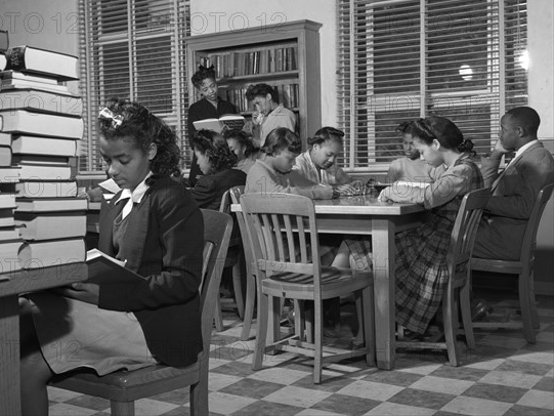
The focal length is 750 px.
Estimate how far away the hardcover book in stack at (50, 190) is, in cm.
143.6
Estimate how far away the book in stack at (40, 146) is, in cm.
143.8
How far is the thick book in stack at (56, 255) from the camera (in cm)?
140.3
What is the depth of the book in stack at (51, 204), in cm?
140.5
